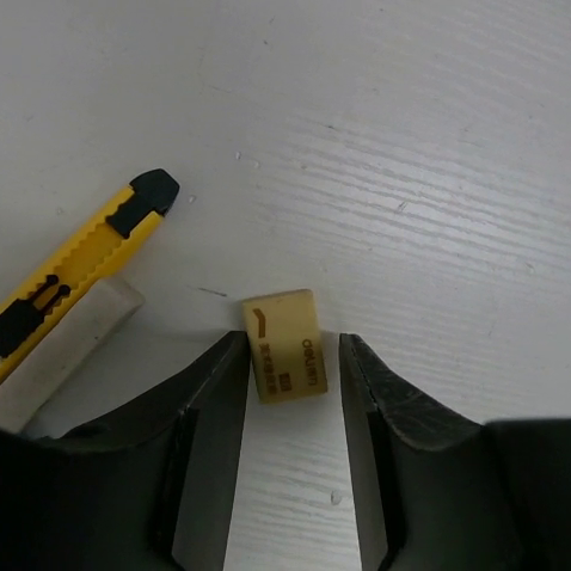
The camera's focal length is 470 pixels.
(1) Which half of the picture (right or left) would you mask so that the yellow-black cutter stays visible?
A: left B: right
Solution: B
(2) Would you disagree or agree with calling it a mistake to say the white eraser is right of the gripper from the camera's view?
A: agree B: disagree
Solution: A
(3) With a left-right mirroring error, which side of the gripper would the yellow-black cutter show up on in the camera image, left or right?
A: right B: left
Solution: A
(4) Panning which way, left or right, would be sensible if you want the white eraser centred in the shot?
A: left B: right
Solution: A
